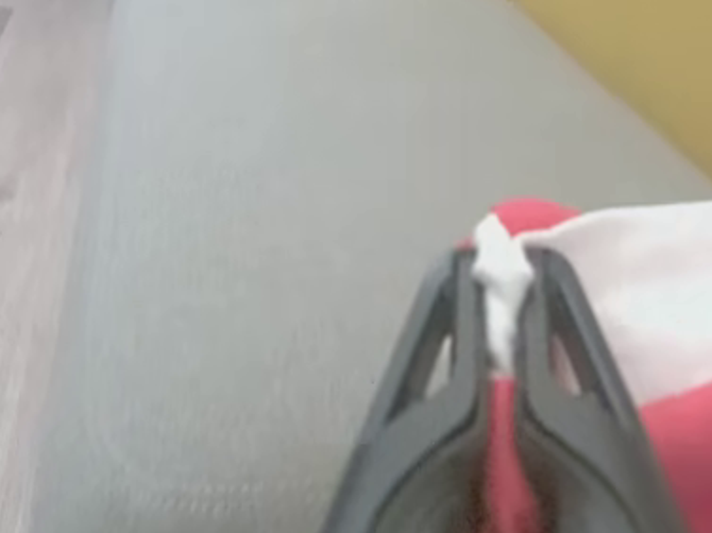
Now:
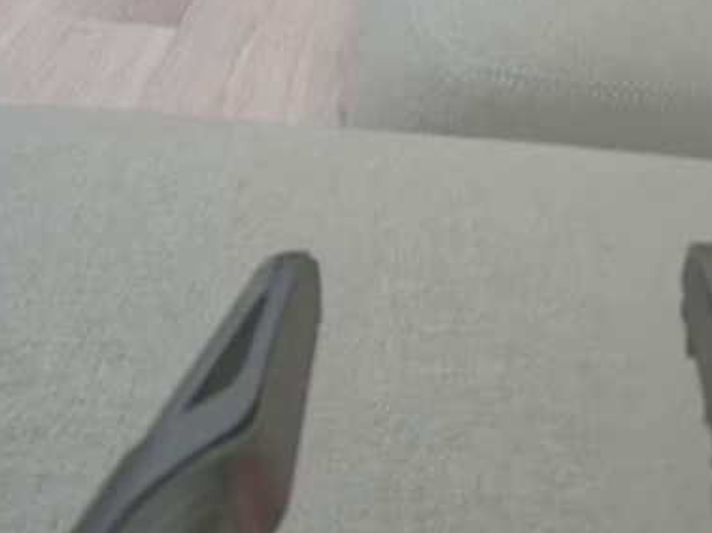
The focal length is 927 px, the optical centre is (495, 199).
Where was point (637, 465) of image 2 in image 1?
out of view
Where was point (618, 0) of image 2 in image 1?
[331, 360]
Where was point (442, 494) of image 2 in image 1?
out of view
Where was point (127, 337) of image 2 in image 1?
out of view
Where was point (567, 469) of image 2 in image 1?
out of view
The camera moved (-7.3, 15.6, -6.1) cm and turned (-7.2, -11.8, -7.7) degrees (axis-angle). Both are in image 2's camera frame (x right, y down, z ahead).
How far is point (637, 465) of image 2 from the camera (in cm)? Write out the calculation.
Match in image 1: out of view, so can't triangulate
Depth by eye: about 27.7 cm
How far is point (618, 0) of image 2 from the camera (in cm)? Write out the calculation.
Match in image 1: (331, 360)
Lens distortion: small
With the camera's turn undone = (331, 360) rotated by (7.2, 11.8, 7.7) degrees = (512, 230)
Shift in y = 230 - 0 = 230 px
Pixels from centre = 230 - 199 = 31 px
Depth = (focal length * move down - pixels from centre * move ahead) / shift = (927 * 15.6 - 31 * (-6.1)) / 230 = (14461.2 - (-189.1)) / 230 = 14650.3 / 230 = 63.7 cm
